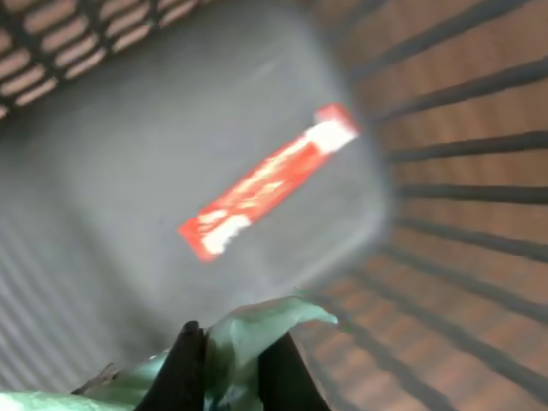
Looking through the camera, the surface at (77, 343) is about 28 cm away.
Along the camera's viewing axis, the surface at (239, 379) is 8 cm out.
From the viewpoint of this photo, the surface at (303, 120) is 30 cm away.
The distance from the camera to the surface at (140, 278) is 28 cm.
